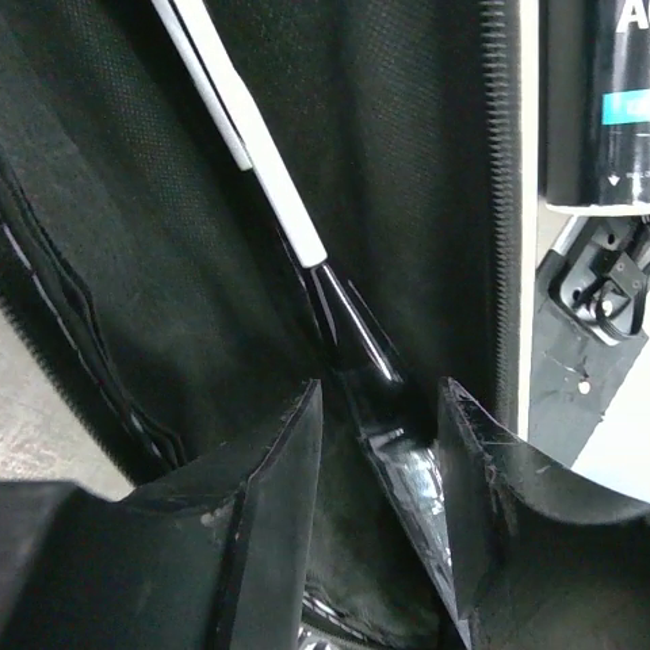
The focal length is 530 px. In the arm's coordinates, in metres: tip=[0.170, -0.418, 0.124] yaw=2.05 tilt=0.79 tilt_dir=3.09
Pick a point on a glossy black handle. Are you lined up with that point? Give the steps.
Glossy black handle: at (401, 461)
Where the gripper would land if lowered vertically: (377, 393)
Offset right in the picture ≈ 0.006 m
Offset up in the picture ≈ -0.021 m
Picture right, in the arm's axes = (cos(yaw), sin(yaw)) = (cos(2.05), sin(2.05)) = (-0.461, 0.887)
Picture up, in the arm's axes = (-sin(yaw), cos(yaw)) = (-0.887, -0.461)
Move = offset right × picture right + offset up × picture up = 0.006 × (-0.461, 0.887) + (-0.021) × (-0.887, -0.461) = (0.016, 0.015) m
Goal = tip + move = (0.170, -0.418) + (0.016, 0.015) = (0.186, -0.403) m
Distance to move = √(0.016² + 0.015²) = 0.022 m
Lined up (within 0.02 m)? 0.022 ≥ 0.02, so no
